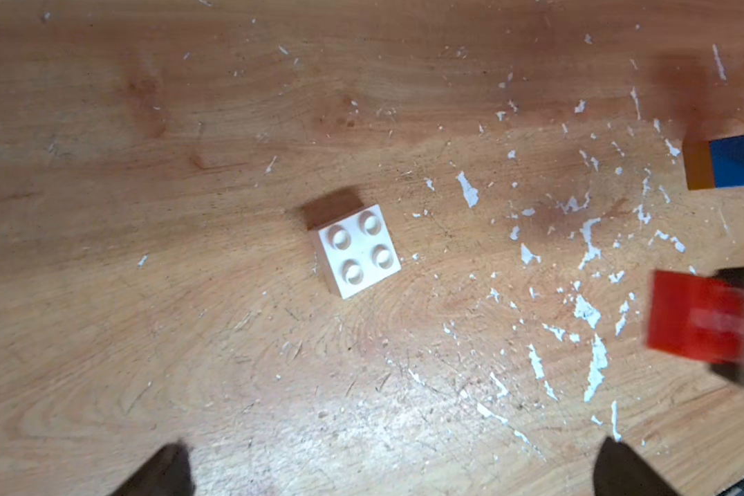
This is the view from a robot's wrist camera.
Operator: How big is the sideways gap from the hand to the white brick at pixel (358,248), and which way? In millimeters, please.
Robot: left by 13 millimeters
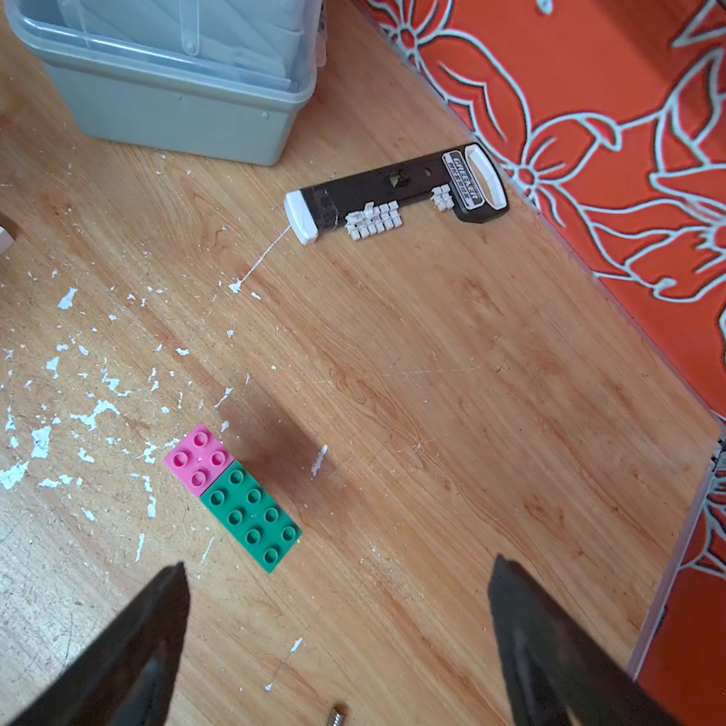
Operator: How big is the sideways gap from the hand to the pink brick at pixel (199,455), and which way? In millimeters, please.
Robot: left by 92 millimeters
